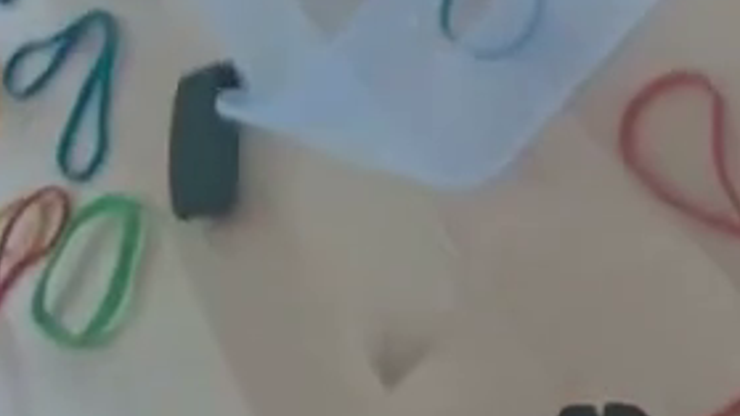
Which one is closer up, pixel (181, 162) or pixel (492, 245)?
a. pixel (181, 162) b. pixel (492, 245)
b

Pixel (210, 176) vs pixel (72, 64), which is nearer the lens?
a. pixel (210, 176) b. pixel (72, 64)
a

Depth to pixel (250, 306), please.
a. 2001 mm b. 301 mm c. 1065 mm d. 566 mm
b

